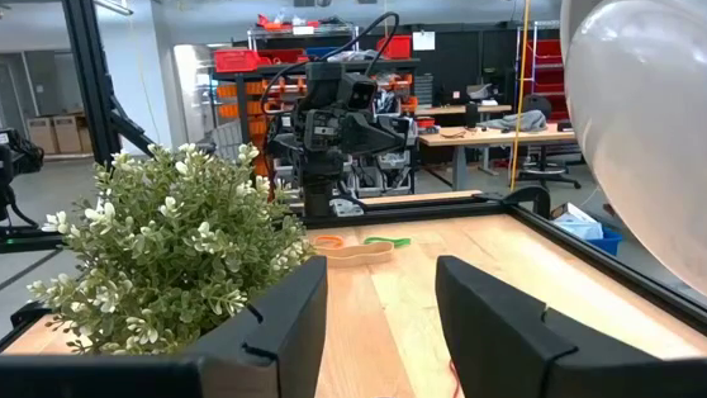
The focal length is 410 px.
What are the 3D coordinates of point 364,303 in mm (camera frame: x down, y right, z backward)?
(126, 12, -492)

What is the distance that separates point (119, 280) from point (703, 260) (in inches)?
8.11

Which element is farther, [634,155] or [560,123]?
[560,123]

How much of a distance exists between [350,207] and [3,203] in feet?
2.034

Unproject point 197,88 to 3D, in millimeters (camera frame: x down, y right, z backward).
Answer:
(-1288, -1822, -4692)

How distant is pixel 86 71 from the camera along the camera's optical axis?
0.607 m

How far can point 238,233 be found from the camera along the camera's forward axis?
7.83 inches

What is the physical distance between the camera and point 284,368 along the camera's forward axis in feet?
0.201

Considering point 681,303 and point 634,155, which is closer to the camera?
point 634,155

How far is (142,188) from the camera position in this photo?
0.204 meters

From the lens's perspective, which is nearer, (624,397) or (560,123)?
(624,397)

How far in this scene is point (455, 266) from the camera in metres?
0.097

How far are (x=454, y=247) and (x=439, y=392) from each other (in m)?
0.324

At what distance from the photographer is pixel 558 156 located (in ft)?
14.155

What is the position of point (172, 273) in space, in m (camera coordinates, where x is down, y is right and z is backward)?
(0.035, -0.085, -0.190)

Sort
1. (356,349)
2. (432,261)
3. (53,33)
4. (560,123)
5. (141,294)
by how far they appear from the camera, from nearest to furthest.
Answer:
(141,294), (356,349), (432,261), (560,123), (53,33)

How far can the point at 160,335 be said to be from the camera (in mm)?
174

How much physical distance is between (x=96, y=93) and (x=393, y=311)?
0.552 meters

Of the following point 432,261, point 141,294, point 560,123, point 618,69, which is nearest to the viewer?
point 618,69

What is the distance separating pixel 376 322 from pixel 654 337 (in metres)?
0.274

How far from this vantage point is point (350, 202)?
2.698ft

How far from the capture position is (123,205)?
19.7cm

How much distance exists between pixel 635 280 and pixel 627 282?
0.034 feet
